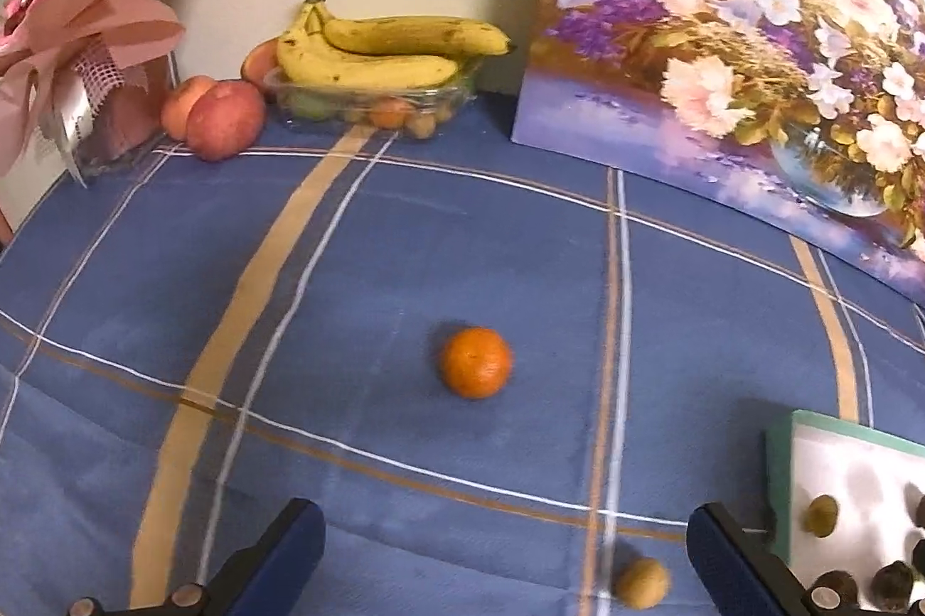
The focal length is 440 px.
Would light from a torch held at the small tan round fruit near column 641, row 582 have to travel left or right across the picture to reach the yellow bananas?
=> left
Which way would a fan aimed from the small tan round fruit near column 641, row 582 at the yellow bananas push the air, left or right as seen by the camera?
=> left
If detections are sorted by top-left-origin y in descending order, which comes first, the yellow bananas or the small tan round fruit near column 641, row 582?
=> the small tan round fruit
